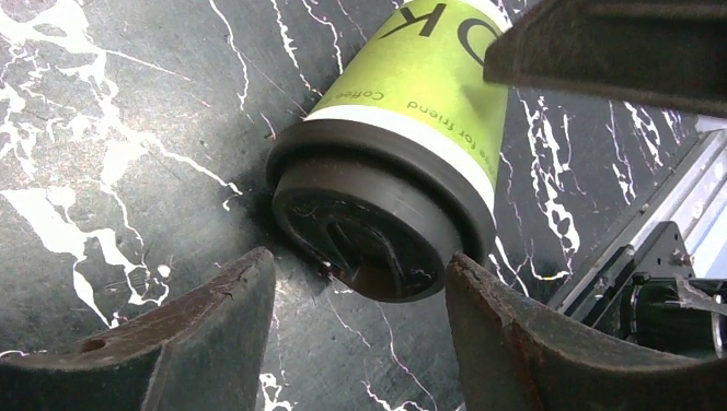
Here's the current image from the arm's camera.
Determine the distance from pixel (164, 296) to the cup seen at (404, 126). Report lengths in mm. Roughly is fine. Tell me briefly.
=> approx 110 mm
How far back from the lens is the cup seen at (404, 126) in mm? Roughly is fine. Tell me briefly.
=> Depth: 152 mm.
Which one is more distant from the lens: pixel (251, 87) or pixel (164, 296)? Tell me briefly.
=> That's pixel (251, 87).
